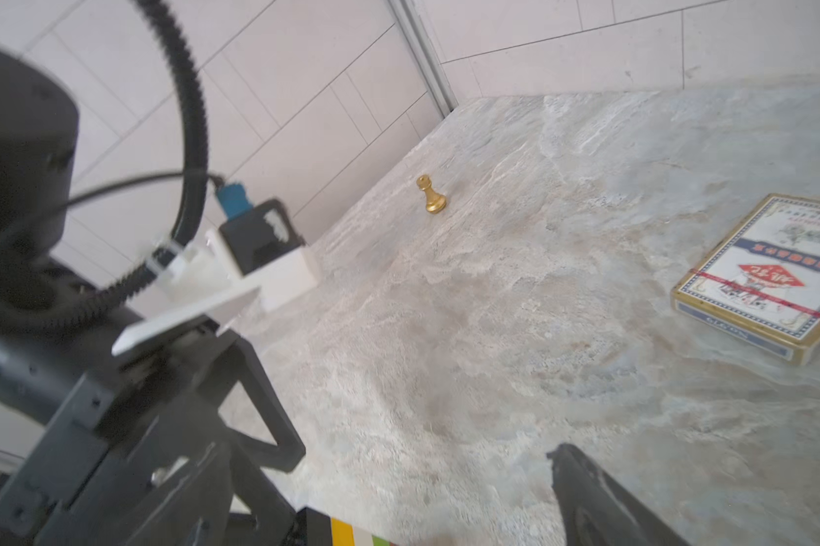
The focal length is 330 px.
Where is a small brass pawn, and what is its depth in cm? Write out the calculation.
Pixel: (433, 196)
Edge pixels: (417, 179), (441, 210)
Span in pixels = sqrt((441 - 417)**2 + (210 - 179)**2) = 39 px
Physical span ~ 5.2 cm
Depth = focal length * physical span / span in pixels = 330 * 5.2 / 39 = 44.0 cm
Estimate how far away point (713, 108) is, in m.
0.301
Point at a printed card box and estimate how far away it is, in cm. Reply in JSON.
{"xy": [773, 278], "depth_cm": 18.2}
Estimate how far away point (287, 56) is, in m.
0.576
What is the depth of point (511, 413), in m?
0.236
